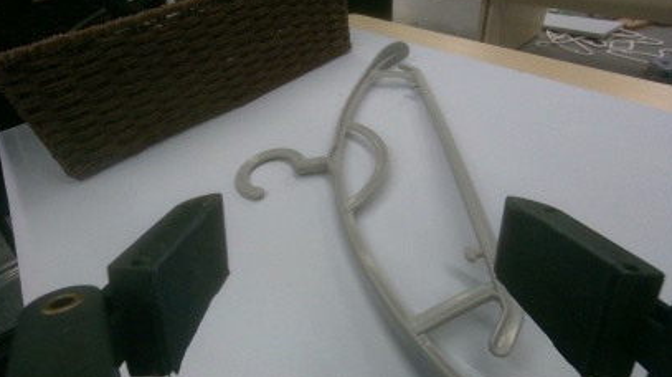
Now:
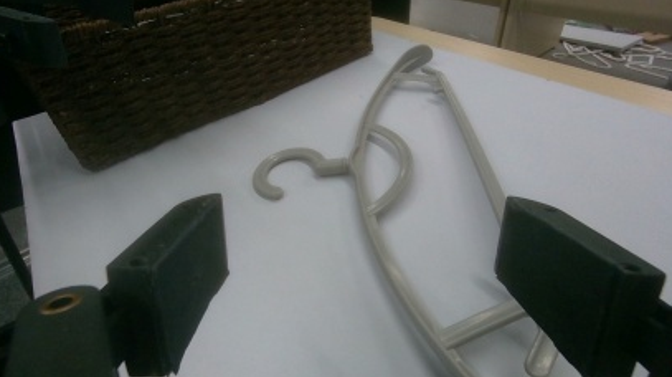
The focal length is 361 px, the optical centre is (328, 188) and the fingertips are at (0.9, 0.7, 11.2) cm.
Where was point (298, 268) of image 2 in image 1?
[279, 266]
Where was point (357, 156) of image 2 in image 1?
[335, 154]
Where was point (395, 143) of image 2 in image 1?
[372, 139]
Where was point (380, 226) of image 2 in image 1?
[357, 221]
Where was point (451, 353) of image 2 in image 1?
[422, 338]
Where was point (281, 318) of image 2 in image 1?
[265, 315]
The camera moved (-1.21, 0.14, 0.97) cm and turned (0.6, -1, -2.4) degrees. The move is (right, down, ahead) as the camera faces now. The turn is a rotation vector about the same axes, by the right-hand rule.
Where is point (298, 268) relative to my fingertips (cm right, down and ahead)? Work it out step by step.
Match in image 1: (279, 266)
Lens distortion: small
Without the rotation = (279, 266) rotated by (-0.6, 1, 2.4) degrees = (282, 268)
Parallax in x = 282 - 298 = -16 px
Pixels from centre = 282 - 328 = -46 px
Depth = (focal length * move right - pixels from centre * move ahead) / parallax = (361 * (-1.21) - (-46) * 0.97) / (-16) = (-436.81 - (-44.62)) / (-16) = -392.19 / (-16) = 24.5 cm
Right of the camera = (x - centre x) * depth / focal length = (298 - 328) * 24.5 / 361 = -2.0 cm
Down from the camera = (y - centre y) * depth / focal length = (268 - 188) * 24.5 / 361 = 5.4 cm
Offset = (right, down, depth) - fingertips = (-2.0, 5.4, 24.5) - (0.9, 0.7, 11.2) = (-2.9, 4.7, 13.3) cm
Is that point where the fingertips would close? no
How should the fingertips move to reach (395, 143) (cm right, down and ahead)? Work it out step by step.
Match in image 1: (372, 139)
Lens distortion: small
Without the rotation = (372, 139) rotated by (-0.6, 1, 2.4) degrees = (380, 145)
Parallax in x = 380 - 395 = -15 px
Pixels from centre = 380 - 328 = 52 px
Depth = (focal length * move right - pixels from centre * move ahead) / parallax = (361 * (-1.21) - 52 * 0.97) / (-15) = (-436.81 - 50.44) / (-15) = -487.25 / (-15) = 32.5 cm
Right of the camera = (x - centre x) * depth / focal length = (395 - 328) * 32.5 / 361 = 6.0 cm
Down from the camera = (y - centre y) * depth / focal length = (143 - 188) * 32.5 / 361 = -4.1 cm
Offset = (right, down, depth) - fingertips = (6.0, -4.1, 32.5) - (0.9, 0.7, 11.2) = (5.1, -4.8, 21.3) cm
Is that point where the fingertips would close? no
